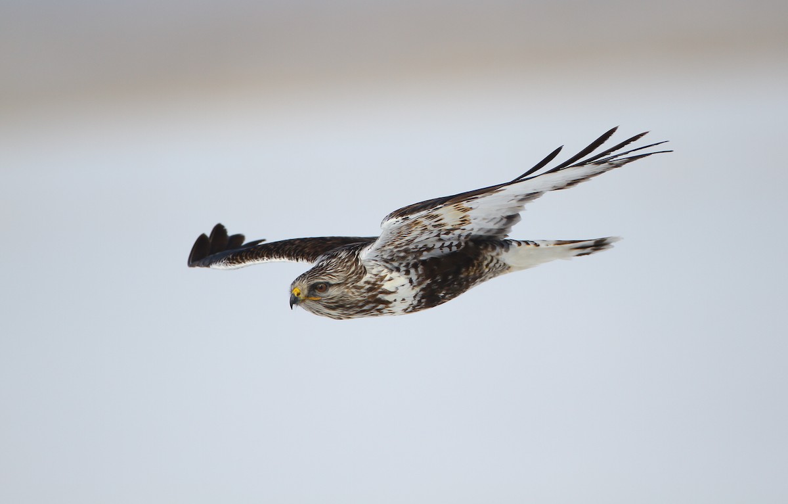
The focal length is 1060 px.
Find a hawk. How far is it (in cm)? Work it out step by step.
Position in the image: (425, 242)
Opposite edges: (192, 266), (669, 152)
Apparent span = √((669 - 192)² + (266 - 152)²) = 490 px
Actual span ≈ 70.0 cm
Distance from the camera = focal length · actual span / apparent span = 1060 · 70.0 / 490 = 151.4 cm
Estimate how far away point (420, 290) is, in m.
1.526
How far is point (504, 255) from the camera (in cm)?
156.2
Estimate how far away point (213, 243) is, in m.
2.082
